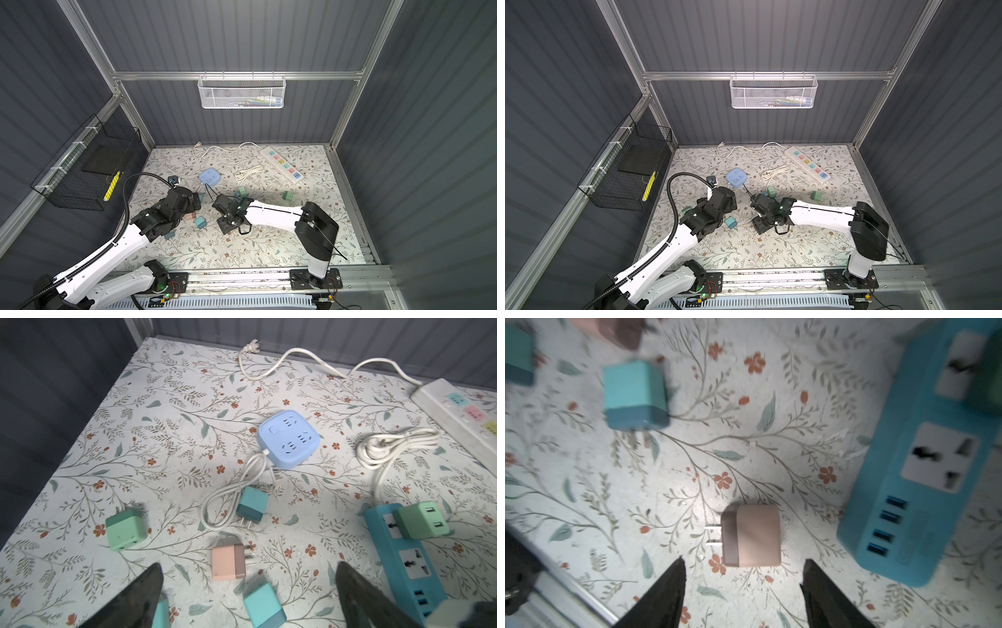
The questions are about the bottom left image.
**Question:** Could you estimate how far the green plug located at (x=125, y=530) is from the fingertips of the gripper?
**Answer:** 23.6 cm

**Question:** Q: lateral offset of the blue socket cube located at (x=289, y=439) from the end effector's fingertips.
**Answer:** 7.8 cm to the right

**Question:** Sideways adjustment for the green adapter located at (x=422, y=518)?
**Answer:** 22.9 cm to the right

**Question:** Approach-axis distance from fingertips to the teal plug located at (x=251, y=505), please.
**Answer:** 16.1 cm

